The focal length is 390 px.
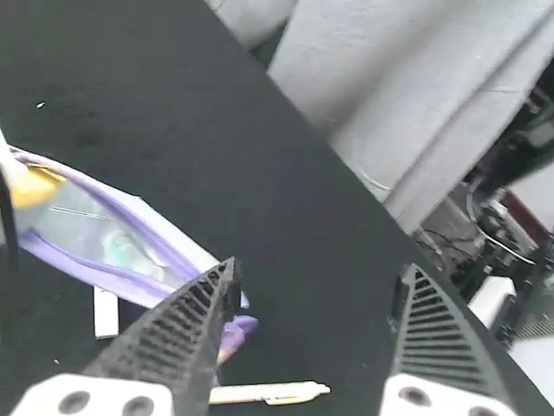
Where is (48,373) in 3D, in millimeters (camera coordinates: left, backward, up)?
(172, -300, -129)

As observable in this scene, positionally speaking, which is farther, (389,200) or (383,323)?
(389,200)

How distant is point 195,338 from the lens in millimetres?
96

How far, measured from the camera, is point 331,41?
487 mm

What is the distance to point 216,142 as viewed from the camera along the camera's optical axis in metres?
0.436

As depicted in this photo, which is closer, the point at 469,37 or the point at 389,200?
the point at 469,37

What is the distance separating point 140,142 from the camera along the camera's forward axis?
40.5 cm

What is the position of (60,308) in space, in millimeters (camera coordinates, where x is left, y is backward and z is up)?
(173, -320, -84)

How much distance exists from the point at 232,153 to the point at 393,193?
0.264 metres

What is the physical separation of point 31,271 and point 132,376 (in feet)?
0.970

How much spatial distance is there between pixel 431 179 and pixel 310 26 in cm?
26.0

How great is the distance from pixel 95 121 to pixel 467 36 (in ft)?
1.309

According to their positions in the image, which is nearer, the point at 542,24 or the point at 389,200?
the point at 542,24

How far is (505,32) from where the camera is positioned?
404mm

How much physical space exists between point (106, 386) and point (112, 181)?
333 millimetres

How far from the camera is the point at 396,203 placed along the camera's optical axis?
22.81 inches

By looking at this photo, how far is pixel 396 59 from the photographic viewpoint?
0.465 meters

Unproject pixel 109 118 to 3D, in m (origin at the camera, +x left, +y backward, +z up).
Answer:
(0.167, -0.403, 0.089)

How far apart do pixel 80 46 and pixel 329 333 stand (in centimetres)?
39.9

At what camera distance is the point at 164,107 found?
43.1 cm

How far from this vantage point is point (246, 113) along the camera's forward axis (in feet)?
1.528
